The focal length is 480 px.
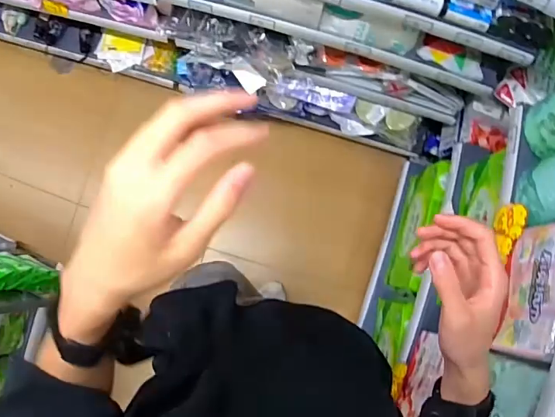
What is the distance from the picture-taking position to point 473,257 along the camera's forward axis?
1.343 feet

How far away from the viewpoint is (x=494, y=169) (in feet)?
3.648

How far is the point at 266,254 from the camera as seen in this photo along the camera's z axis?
5.412 feet

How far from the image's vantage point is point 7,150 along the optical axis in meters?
1.863

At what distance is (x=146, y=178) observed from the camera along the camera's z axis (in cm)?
27.2

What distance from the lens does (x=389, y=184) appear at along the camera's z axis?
1.685 m

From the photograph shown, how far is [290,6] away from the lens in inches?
40.65

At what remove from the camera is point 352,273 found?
64.95 inches

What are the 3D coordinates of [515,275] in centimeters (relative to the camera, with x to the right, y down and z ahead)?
(45.6, 14.1, 83.6)

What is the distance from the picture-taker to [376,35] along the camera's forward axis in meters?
1.048
